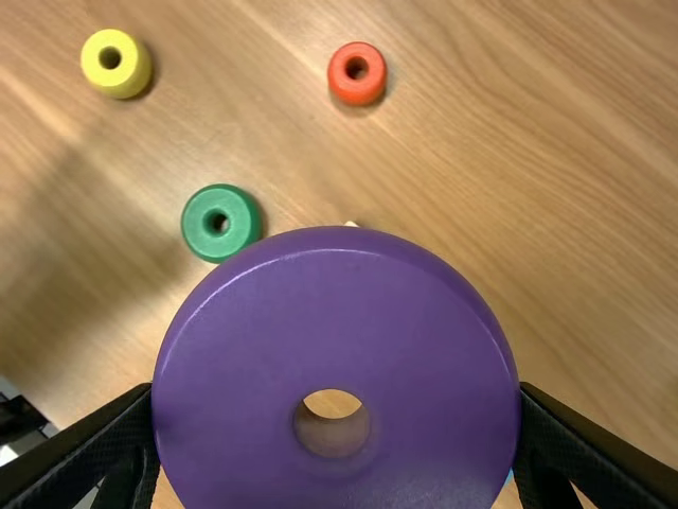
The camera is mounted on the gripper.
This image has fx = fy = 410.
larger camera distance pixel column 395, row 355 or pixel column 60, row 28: pixel column 60, row 28
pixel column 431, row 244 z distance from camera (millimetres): 308
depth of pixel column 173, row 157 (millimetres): 317
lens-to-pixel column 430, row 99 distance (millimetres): 308
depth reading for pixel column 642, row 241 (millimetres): 301
